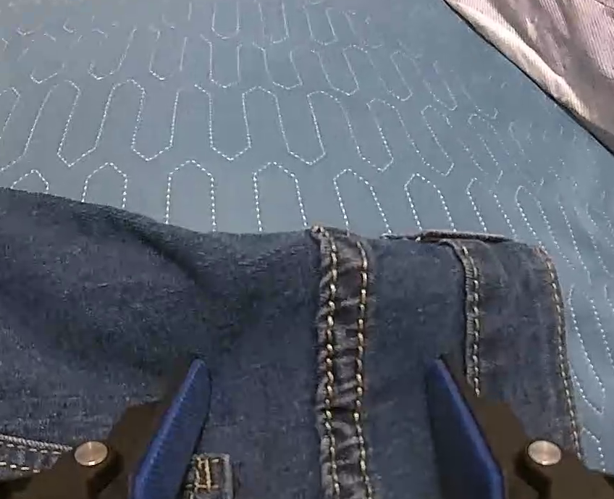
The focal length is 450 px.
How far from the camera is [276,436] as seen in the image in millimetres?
99

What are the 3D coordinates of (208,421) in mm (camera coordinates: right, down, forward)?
(-24, 41, 100)

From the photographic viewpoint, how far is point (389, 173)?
21.1cm

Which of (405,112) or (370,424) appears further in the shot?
(405,112)

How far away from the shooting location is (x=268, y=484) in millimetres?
92

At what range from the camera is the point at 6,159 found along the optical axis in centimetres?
16.5

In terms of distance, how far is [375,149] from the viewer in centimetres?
22.1

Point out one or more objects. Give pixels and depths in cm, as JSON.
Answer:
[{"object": "blue quilted bed", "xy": [250, 85], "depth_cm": 23.4}, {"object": "jeans", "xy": [48, 316], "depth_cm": 10.4}]

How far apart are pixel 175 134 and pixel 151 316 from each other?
0.114 m

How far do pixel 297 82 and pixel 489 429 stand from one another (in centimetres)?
21.8

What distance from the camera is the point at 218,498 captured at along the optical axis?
88 millimetres

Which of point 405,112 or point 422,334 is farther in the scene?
point 405,112

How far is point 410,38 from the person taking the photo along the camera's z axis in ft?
1.104

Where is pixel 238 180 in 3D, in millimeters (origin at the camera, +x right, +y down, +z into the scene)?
(-29, -29, 186)

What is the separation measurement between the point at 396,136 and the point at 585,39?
0.757 ft

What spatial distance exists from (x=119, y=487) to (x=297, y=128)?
186mm

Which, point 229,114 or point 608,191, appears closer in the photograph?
point 229,114

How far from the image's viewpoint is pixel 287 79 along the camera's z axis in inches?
9.70
